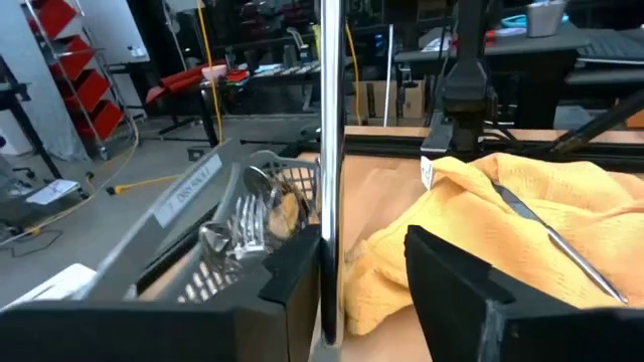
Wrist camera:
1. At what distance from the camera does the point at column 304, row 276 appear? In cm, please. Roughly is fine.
about 8 centimeters
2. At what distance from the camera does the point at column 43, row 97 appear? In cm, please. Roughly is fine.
about 319 centimeters
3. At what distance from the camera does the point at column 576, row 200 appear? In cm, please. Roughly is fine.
about 42 centimeters
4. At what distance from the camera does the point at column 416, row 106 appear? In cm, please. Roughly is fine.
about 303 centimeters
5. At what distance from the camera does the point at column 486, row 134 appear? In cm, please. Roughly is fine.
about 62 centimeters
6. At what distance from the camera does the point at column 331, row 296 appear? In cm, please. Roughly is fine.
about 10 centimeters
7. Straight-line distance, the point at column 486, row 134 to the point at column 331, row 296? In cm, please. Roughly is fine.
about 62 centimeters
